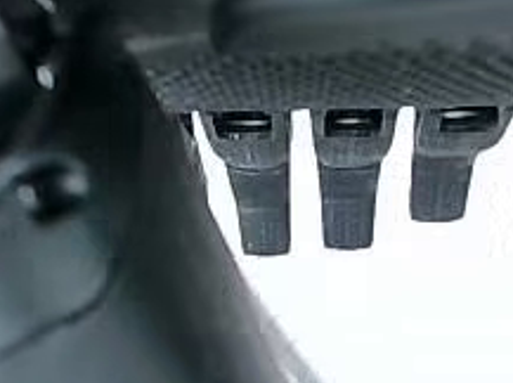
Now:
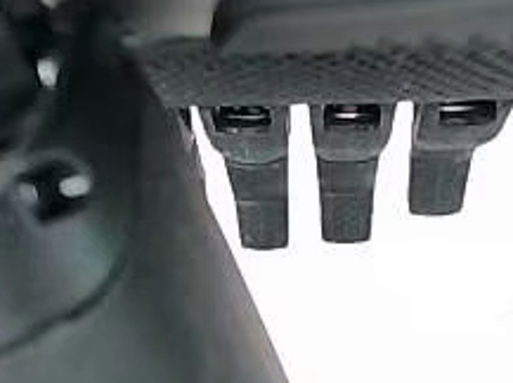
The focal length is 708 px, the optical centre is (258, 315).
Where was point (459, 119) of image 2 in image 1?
on the gripper
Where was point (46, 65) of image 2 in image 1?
on the gripper
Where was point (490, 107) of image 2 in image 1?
on the gripper
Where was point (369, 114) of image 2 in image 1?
on the gripper
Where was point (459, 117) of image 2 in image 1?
on the gripper
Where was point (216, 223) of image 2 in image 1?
on the gripper
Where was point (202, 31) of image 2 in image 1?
on the gripper
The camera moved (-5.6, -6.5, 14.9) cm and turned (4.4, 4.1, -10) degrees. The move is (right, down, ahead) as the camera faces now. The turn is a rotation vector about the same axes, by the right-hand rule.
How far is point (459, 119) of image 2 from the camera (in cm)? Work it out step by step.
In image 1: it moves with the camera, so can't triangulate
Depth by eye ~ 11.4 cm
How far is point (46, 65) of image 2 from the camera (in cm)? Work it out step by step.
In image 1: it moves with the camera, so can't triangulate
Depth by eye ~ 5.4 cm
